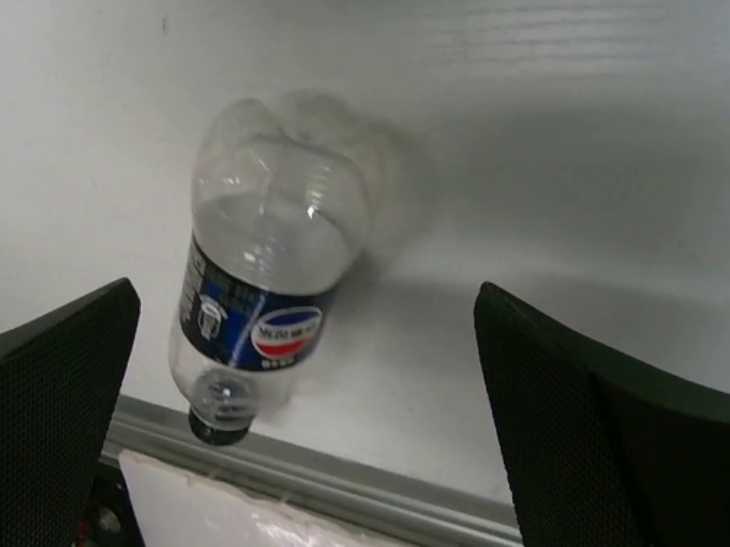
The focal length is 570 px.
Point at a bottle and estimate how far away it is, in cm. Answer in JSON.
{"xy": [286, 189], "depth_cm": 18.8}
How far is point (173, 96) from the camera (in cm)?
24.3
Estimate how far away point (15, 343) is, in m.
0.104
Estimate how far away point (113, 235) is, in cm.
29.5
